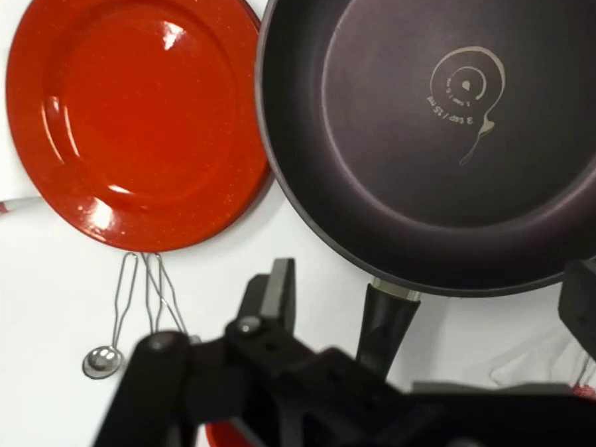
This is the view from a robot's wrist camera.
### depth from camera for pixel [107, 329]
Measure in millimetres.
519 mm

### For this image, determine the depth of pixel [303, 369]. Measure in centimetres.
9.4 cm

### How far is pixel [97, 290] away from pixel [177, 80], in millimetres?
231 mm

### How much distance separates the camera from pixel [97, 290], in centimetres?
51.4 cm

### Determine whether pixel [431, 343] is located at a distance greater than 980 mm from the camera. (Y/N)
N

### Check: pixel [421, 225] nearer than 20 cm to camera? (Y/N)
N

